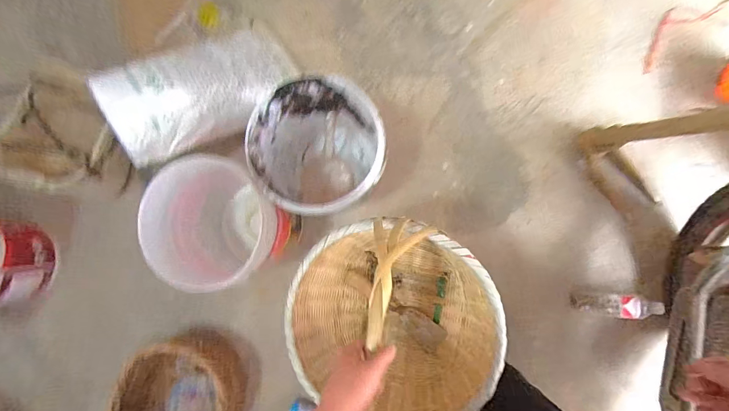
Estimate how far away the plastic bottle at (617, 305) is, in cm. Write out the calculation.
Endpoints: (570, 303), (665, 309)
Physical size ≈ 25.8 cm
Size in pixels = √((665 − 570)² + (309 − 303)²) = 95 px
Focal length ≈ 360 px
Distance = focal length × physical size / size in pixels = 360 × 25.8 / 95 = 97.8 cm
